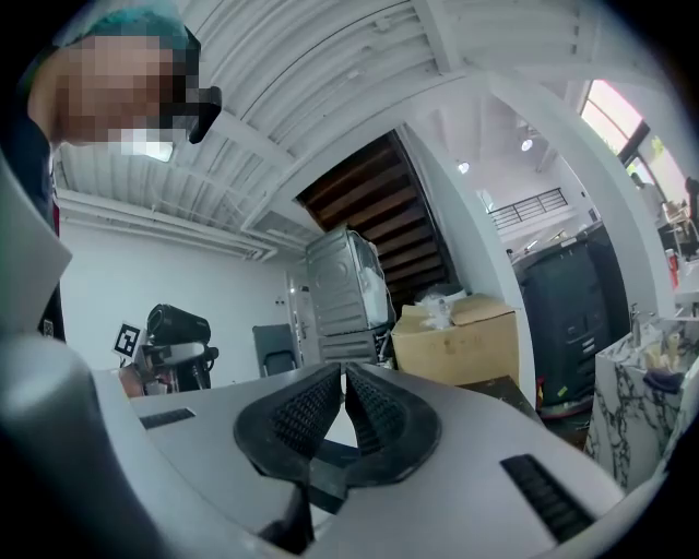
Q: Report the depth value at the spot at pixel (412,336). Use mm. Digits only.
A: 682
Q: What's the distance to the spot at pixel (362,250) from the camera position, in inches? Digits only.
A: 54.2
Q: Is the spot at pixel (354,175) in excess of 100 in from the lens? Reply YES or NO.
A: NO
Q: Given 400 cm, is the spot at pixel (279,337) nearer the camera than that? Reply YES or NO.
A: YES
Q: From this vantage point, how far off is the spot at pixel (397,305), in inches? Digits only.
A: 108.0
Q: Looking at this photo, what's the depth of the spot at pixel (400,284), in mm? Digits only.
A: 2709
